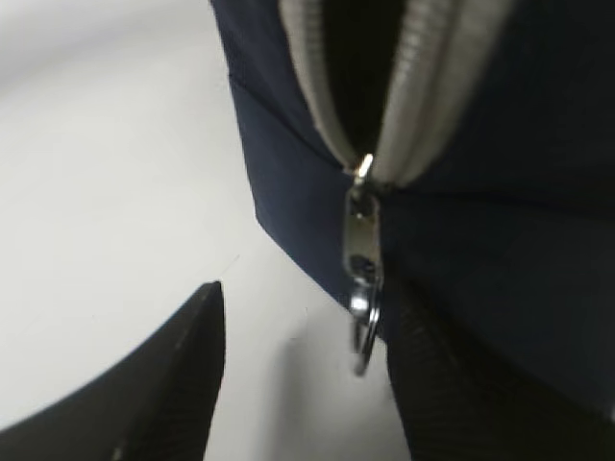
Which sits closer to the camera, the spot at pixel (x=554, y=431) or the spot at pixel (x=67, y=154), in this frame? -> It looks like the spot at pixel (x=554, y=431) is nearer.
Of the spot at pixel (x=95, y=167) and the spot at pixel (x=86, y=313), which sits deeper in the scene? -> Looks like the spot at pixel (x=95, y=167).
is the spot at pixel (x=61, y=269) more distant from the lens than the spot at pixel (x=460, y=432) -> Yes.
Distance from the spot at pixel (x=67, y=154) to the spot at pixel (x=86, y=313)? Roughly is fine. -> My estimate is 4 in.
